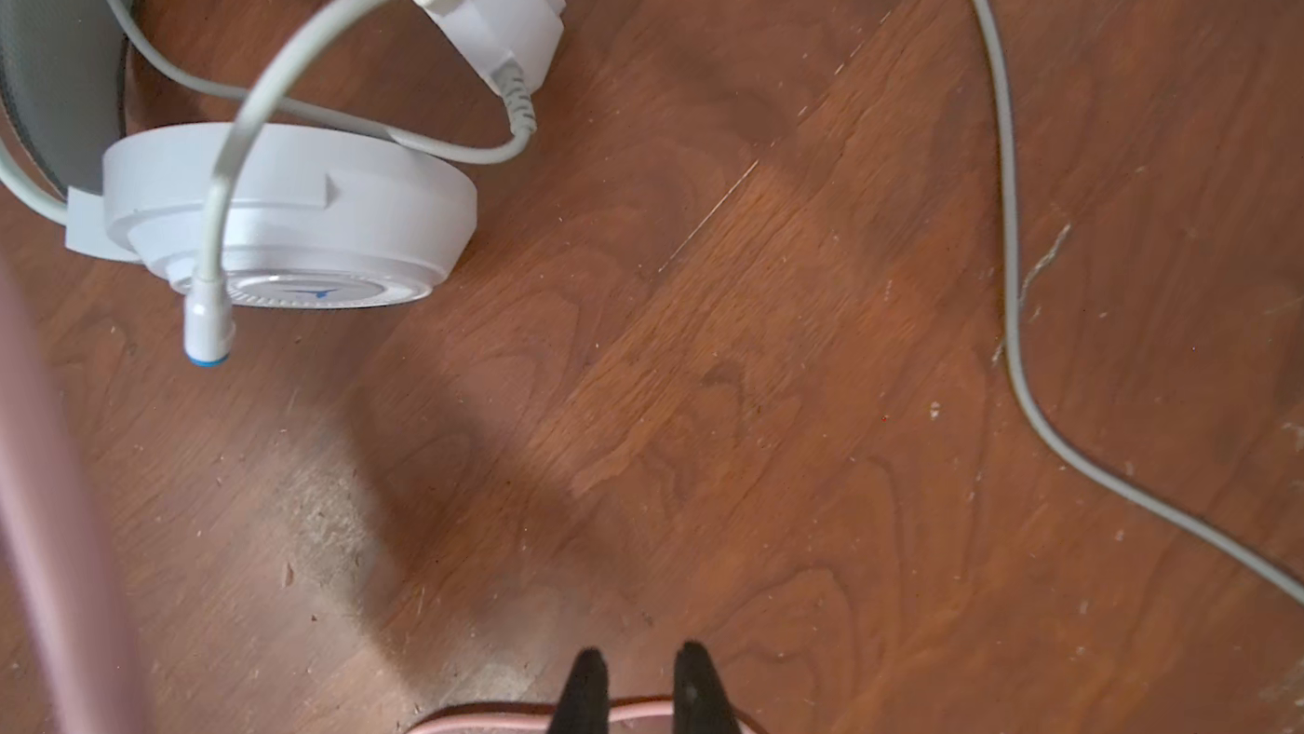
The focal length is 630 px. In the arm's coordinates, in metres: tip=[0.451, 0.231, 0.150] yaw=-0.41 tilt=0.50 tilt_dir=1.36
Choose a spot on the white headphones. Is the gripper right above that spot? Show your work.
White headphones: at (271, 214)
Spot straight below the gripper: (674, 476)
Offset right in the picture ≈ -0.093 m
Offset up in the picture ≈ 0.076 m
Picture right, in the arm's axes = (cos(yaw), sin(yaw)) = (cos(-0.41), sin(-0.41)) = (0.917, -0.399)
Picture up, in the arm's axes = (-sin(yaw), cos(yaw)) = (0.399, 0.917)
Move = offset right × picture right + offset up × picture up = -0.093 × (0.917, -0.399) + 0.076 × (0.399, 0.917) = (-0.055, 0.107) m
New position = tip + move = (0.451, 0.231) + (-0.055, 0.107) = (0.396, 0.338) m
Distance to move = √((-0.055)² + 0.107²) = 0.120 m
Lined up (within 0.02 m)? 0.120 ≥ 0.02, so no
